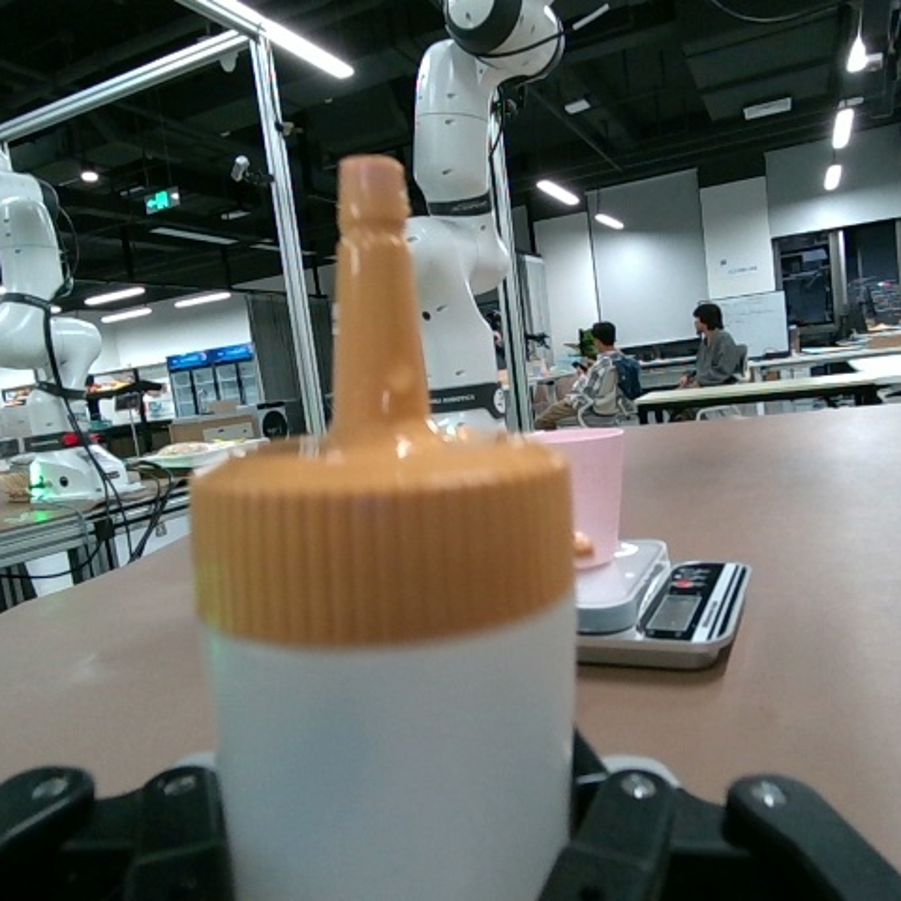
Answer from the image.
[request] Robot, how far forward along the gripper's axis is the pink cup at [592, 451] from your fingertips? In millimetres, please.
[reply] 279 millimetres along the approach axis.
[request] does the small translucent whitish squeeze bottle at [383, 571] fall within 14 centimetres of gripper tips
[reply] Yes.
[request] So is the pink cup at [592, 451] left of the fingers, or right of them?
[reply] Should be right.
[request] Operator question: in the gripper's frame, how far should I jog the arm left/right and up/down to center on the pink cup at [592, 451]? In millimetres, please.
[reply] Move 77 millimetres to the right and 29 millimetres up.
